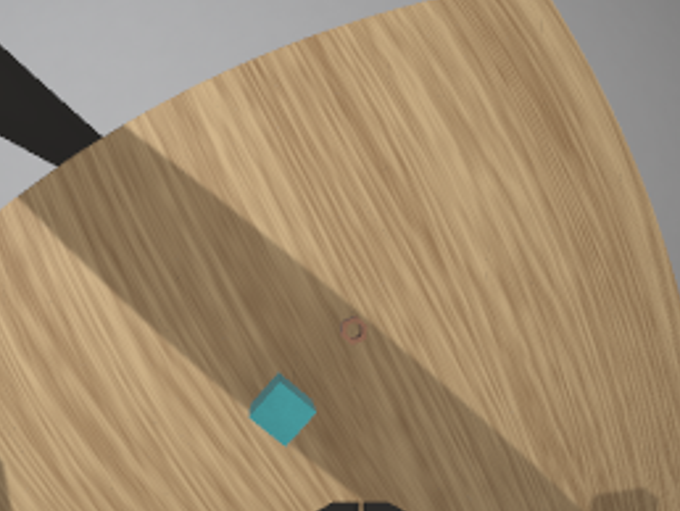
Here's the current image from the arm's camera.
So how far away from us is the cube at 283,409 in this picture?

25.3 centimetres

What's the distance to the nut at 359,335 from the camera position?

28.6 centimetres

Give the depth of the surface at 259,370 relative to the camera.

28.1 centimetres

